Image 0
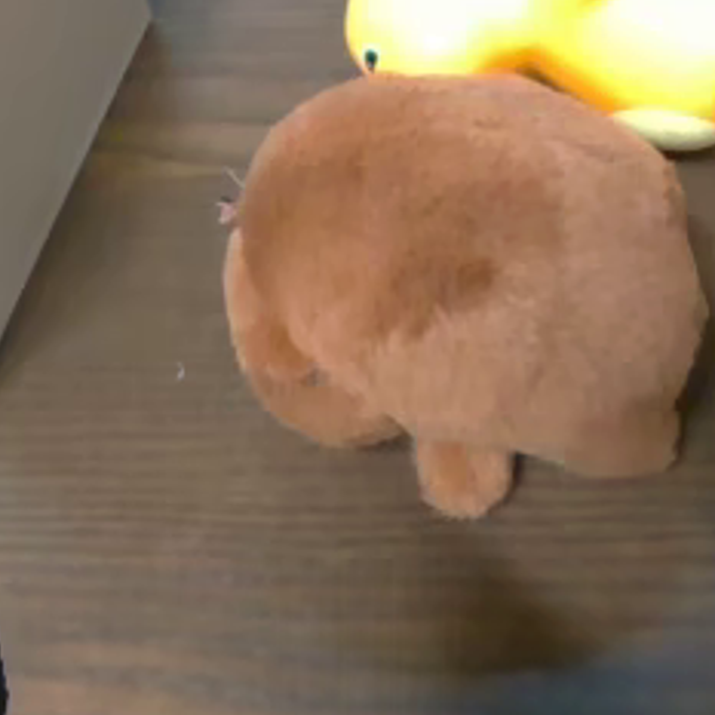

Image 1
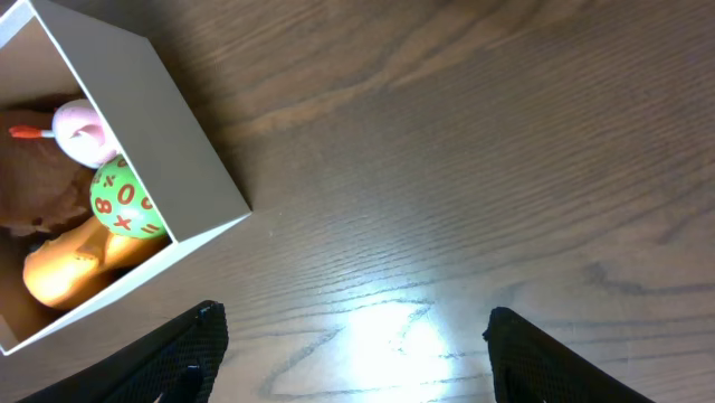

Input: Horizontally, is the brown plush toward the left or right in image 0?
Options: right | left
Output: right
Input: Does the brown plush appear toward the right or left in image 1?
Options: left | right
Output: left
